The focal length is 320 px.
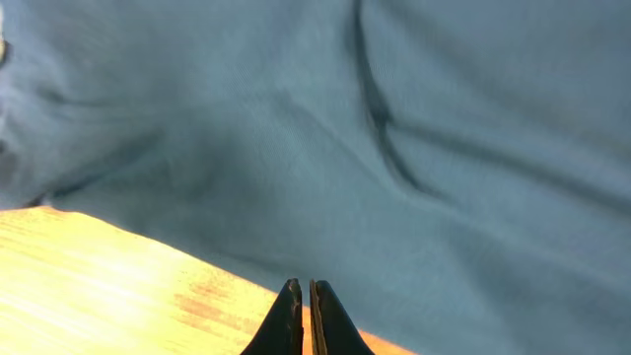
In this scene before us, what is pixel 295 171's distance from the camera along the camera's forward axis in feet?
0.637

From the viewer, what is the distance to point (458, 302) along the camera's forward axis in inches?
7.29

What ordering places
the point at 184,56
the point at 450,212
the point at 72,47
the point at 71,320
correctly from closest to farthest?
the point at 450,212 < the point at 184,56 < the point at 72,47 < the point at 71,320

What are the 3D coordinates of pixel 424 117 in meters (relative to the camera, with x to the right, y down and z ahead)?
(0.059, -0.031, 0.168)

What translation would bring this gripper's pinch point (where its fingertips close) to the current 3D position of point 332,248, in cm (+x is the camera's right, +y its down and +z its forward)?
(1.3, 1.0, 10.4)

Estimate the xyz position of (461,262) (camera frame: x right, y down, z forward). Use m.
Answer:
(0.084, 0.049, 0.180)

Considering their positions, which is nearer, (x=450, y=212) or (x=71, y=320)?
(x=450, y=212)

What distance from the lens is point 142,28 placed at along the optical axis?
0.653 feet

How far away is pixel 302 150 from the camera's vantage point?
0.190 meters

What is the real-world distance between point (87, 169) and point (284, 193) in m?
0.156

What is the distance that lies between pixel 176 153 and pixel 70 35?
0.109 metres

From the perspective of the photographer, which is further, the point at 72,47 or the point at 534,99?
the point at 72,47

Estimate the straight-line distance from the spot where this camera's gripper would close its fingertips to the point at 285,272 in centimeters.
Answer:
12.2

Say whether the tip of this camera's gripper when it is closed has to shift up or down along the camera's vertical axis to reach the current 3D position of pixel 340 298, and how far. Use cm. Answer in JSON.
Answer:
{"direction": "down", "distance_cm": 4.4}

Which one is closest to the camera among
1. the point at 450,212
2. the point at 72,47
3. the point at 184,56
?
the point at 450,212

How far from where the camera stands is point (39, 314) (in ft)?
0.953

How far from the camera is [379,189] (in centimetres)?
18.3

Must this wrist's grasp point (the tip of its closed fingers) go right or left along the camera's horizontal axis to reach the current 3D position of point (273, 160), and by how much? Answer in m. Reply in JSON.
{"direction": "left", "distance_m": 0.024}

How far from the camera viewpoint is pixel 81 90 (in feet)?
0.729

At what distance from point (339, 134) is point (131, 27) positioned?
149 mm

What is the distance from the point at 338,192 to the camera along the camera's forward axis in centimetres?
19.0

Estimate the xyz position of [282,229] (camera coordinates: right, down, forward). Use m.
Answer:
(-0.019, 0.034, 0.205)

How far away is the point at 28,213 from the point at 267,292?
21.7cm

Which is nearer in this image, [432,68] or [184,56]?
[432,68]

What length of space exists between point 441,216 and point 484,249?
0.030 meters

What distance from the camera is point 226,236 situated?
21.8 centimetres

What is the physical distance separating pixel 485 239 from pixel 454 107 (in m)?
0.073
